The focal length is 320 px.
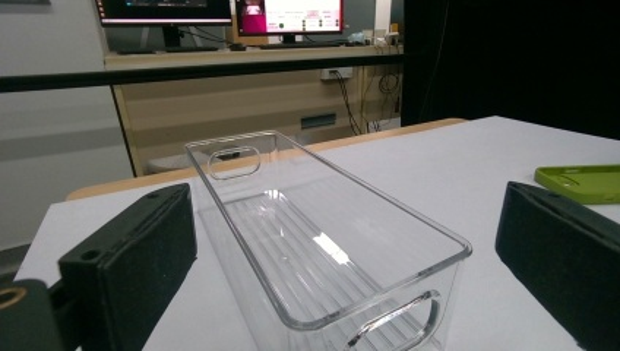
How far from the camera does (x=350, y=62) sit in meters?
1.30

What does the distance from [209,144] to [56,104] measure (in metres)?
1.18

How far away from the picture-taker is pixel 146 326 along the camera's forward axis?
0.231 feet

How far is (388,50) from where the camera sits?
1711 mm

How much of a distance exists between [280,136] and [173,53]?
1280mm

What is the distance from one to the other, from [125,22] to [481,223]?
1.76 metres

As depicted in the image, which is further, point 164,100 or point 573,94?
point 164,100

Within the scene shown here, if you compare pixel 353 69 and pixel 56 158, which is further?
pixel 353 69

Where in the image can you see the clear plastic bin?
[322, 242]

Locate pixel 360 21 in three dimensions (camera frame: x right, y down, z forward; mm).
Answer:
(504, -1579, 3233)

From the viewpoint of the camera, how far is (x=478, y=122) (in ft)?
2.17

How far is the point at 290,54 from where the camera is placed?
146.4cm

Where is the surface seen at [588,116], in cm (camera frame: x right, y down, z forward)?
(91.0, -19.4, 103.2)

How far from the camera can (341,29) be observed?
1.86m

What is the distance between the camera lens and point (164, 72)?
1.02 m

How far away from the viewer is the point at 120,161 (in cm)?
129.9

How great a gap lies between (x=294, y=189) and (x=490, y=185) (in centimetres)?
24.2

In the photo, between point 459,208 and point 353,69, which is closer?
point 459,208
